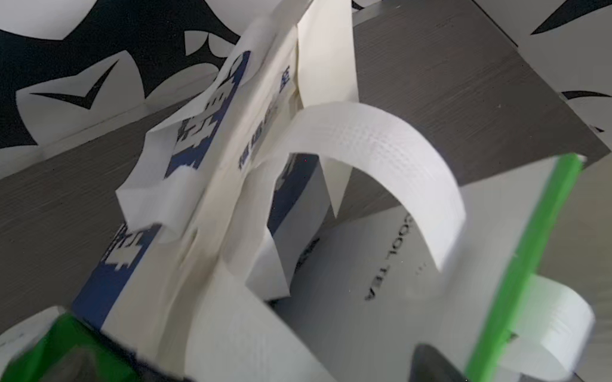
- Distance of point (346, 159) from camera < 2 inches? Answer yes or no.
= no
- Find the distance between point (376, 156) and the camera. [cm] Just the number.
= 13.9
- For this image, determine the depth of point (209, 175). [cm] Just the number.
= 13.7
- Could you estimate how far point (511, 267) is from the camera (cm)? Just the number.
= 14.9
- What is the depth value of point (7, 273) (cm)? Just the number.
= 33.1
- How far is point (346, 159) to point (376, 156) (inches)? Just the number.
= 0.4
